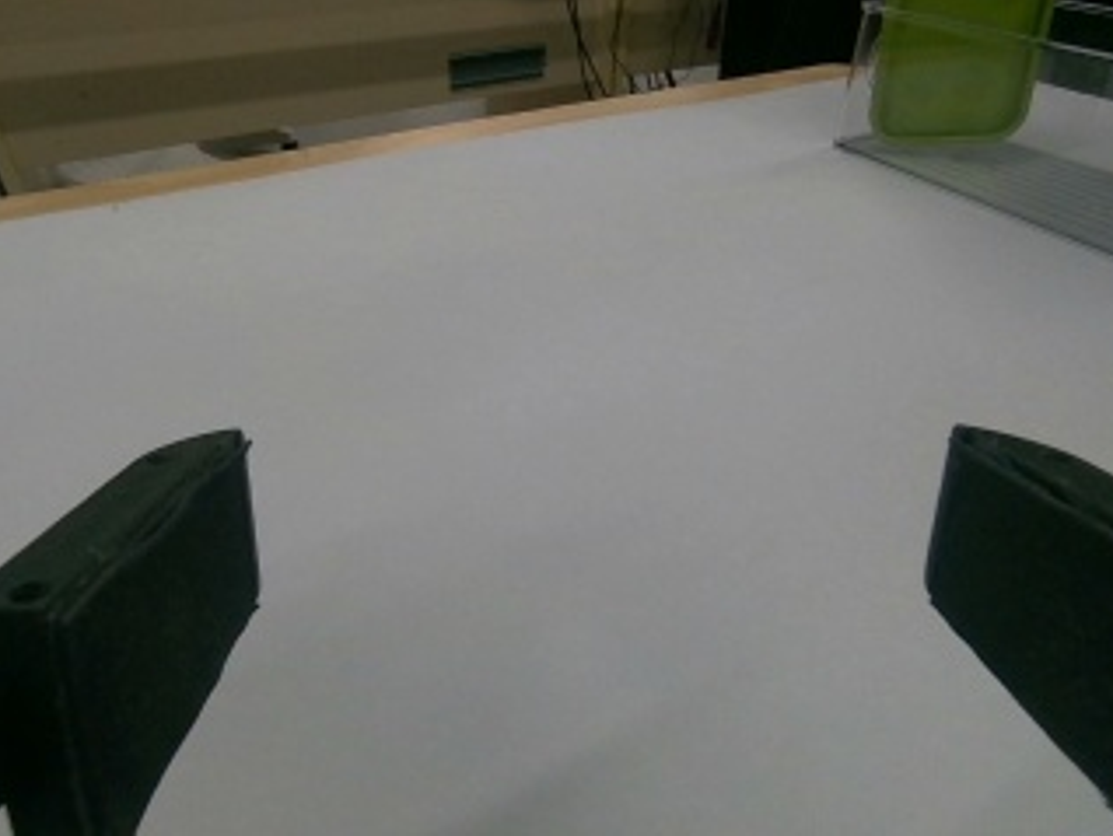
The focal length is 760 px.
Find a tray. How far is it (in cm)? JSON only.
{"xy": [1097, 197], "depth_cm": 33.3}
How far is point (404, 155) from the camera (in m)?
0.421
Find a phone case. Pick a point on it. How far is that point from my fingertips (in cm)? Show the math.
Where the fingertips would meet: pixel (573, 466), depth ≈ 11.4 cm
Phone case: pixel (950, 64), depth ≈ 36.1 cm
Ahead = object depth - fingertip depth = 36.1 - 11.4 = 24.7 cm
Right of the fingertips ≈ 20.2 cm
Down from the fingertips ≈ -17.6 cm
Distance = √(ahead² + right² + down²) = √(24.7² + 20.2² + (-17.6)²) = 36.4 cm
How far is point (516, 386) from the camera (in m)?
0.248
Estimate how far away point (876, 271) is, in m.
0.309
